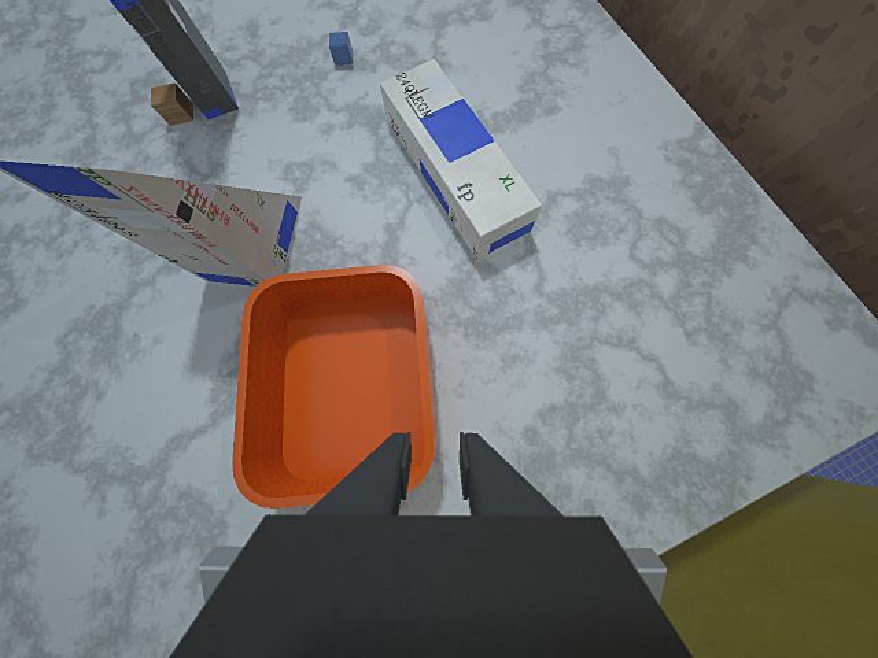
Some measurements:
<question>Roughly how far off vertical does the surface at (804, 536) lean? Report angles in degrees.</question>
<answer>0</answer>
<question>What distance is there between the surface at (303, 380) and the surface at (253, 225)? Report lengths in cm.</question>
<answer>13.6</answer>
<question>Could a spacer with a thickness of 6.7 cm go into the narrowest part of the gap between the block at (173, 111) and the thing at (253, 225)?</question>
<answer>Yes.</answer>
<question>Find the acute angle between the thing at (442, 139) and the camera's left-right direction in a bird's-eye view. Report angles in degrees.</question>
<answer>61</answer>
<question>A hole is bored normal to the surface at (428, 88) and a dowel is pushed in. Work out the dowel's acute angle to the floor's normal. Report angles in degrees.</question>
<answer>0</answer>
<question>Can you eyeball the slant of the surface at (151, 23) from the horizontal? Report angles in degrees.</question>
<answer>90</answer>
